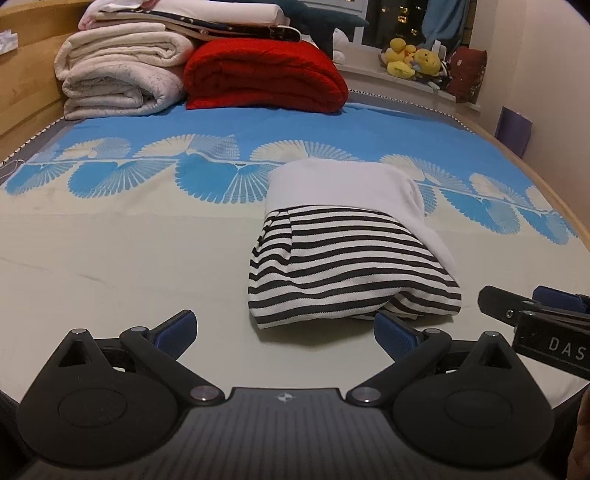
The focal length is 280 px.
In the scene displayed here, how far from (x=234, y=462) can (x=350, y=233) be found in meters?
0.286

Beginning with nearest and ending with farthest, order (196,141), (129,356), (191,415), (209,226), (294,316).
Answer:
(191,415), (129,356), (294,316), (209,226), (196,141)

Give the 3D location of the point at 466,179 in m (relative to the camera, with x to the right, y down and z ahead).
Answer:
(0.511, -0.192, 0.650)

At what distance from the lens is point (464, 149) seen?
851 mm

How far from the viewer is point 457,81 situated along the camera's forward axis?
117.2cm

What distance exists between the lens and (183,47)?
0.730 m

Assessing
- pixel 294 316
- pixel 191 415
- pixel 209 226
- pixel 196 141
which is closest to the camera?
pixel 191 415

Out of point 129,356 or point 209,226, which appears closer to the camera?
point 129,356

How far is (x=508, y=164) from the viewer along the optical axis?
836 millimetres

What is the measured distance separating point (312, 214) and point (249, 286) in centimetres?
11.4

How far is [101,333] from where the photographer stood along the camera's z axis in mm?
253

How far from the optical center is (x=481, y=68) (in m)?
1.014

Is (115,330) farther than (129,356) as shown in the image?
Yes

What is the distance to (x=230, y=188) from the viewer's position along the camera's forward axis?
1.595ft

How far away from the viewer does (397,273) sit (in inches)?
10.83

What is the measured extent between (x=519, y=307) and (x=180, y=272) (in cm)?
35.4

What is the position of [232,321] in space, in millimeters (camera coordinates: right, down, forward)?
(-62, 83, 295)

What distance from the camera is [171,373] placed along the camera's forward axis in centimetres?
6.6

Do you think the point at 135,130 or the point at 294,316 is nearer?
the point at 294,316

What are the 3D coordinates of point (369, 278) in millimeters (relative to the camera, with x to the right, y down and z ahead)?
(83, 33, 269)

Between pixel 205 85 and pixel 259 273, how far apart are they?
0.805 meters

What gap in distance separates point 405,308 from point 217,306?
0.215 meters

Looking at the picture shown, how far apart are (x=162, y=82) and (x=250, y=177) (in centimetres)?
59.0
